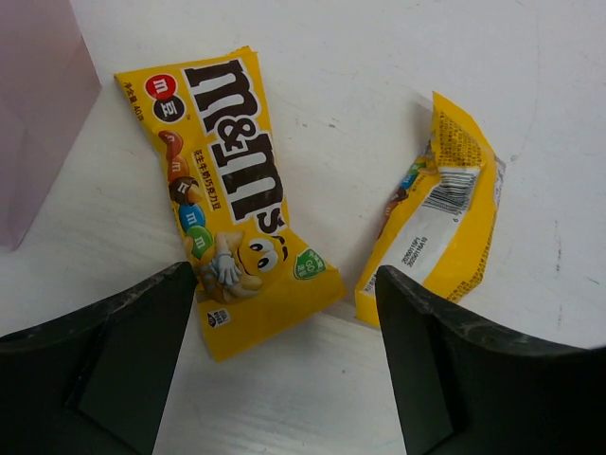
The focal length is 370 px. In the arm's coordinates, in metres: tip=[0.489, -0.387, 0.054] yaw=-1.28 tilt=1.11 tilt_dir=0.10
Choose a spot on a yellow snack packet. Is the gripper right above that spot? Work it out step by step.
Yellow snack packet: at (203, 113)
Going straight down, the gripper lands at: (279, 273)
Gap right in the image ≈ -0.033 m
Gap up in the image ≈ 0.066 m
Image right, in the arm's axes = (cos(yaw), sin(yaw)) = (cos(-1.28), sin(-1.28)) = (0.287, -0.958)
Image up, in the arm's axes = (-sin(yaw), cos(yaw)) = (0.958, 0.287)
Move = gap right × image right + gap up × image up = -0.033 × (0.287, -0.958) + 0.066 × (0.958, 0.287) = (0.054, 0.051) m
Goal = tip + move = (0.489, -0.387) + (0.054, 0.051) = (0.543, -0.336) m
Length of the move = √(0.054² + 0.051²) = 0.074 m
Lined up (within 0.02 m)? 0.074 ≥ 0.02, so no
